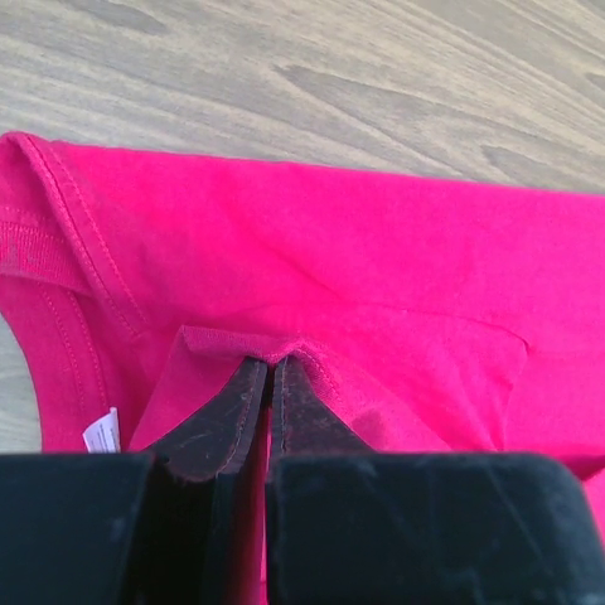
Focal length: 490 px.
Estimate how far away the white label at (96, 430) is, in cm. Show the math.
True span ≈ 1.4 cm
Opposite edges: (83, 432), (118, 429)
Span in pixels = √((118 - 83)² + (432 - 429)²) = 35 px
Distance from the camera = focal length · true span / span in pixels = 490 · 1.4 / 35 = 19.6 cm
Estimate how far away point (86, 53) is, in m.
0.198
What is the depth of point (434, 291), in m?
0.255
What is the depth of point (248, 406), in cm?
10.1
